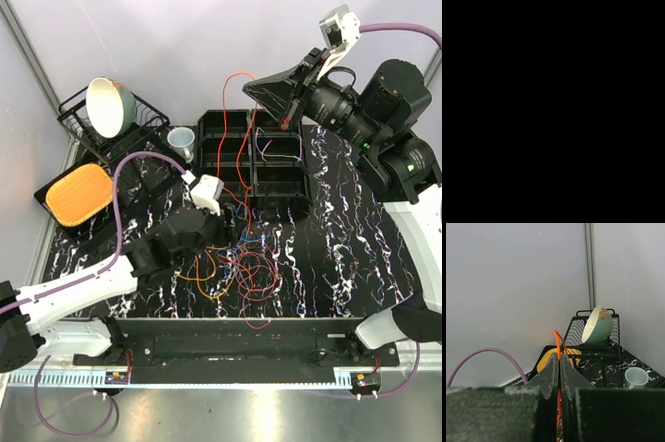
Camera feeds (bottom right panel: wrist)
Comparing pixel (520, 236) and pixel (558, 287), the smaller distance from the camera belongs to pixel (520, 236).
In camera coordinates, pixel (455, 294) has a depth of 665 millimeters.
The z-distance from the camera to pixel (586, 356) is 583 millimeters.
